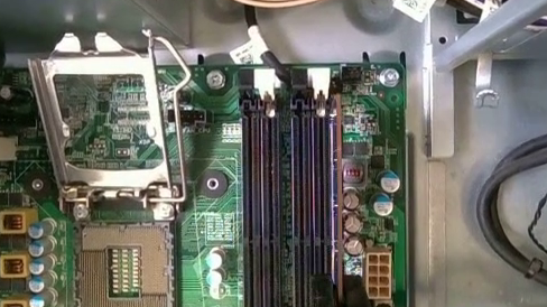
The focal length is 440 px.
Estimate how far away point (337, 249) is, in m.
0.178
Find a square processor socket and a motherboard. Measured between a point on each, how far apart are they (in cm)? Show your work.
Square processor socket: pixel (124, 261), depth ≈ 18.5 cm
Motherboard: pixel (73, 284), depth ≈ 18.6 cm
Difference across the image ≈ 2.5 cm
Depth difference = 18.6 - 18.5 = 0.1 cm
Total distance = √(difference across the image² + depth difference²) = √(2.5² + 0.1²) = 2.5 cm
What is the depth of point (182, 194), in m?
0.183
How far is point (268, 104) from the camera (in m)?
0.175
